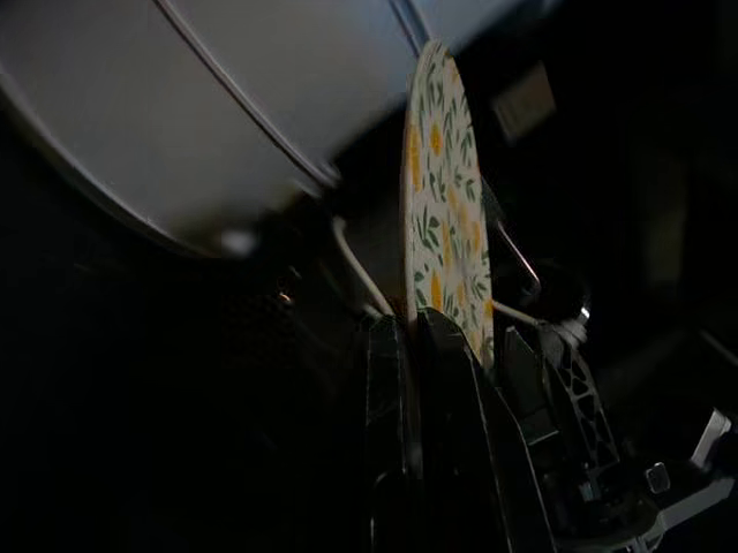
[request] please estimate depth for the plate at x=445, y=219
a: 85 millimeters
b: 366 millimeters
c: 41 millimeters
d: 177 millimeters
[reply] d
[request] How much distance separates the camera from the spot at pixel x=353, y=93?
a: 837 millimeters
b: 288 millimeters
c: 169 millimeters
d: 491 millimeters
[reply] b
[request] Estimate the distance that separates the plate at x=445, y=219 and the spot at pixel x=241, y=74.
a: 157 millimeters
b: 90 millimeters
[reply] a
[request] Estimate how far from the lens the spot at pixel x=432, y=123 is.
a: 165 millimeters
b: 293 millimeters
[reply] a
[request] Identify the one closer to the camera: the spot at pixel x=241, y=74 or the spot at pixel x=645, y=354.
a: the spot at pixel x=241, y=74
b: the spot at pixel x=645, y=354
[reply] a
